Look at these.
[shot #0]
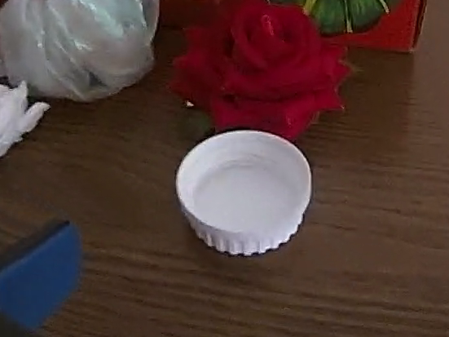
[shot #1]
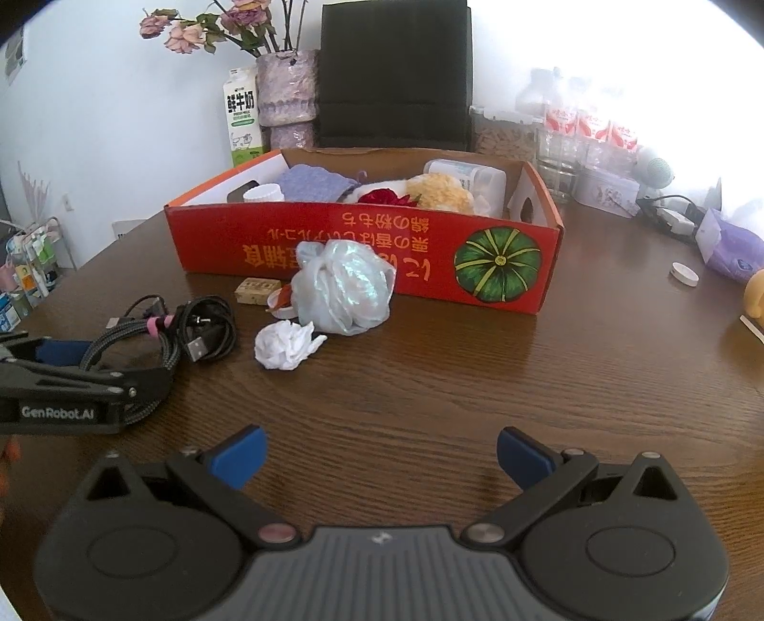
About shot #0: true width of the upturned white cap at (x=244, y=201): 4 cm
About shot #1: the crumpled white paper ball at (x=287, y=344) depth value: 20 cm
